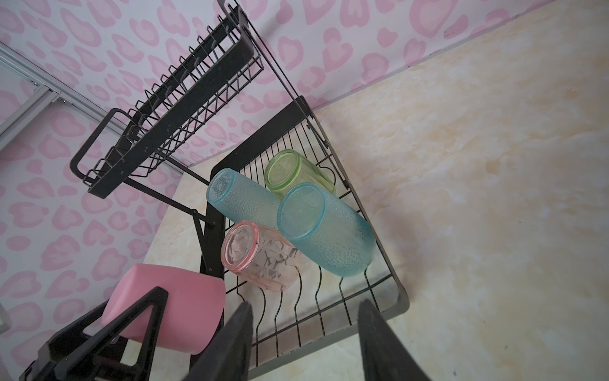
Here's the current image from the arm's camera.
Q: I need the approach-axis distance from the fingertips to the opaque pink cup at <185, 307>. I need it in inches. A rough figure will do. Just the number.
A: 4
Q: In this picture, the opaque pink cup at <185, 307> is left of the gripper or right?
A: left
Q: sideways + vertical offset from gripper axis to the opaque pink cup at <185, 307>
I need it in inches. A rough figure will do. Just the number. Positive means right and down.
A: [-5, 5]
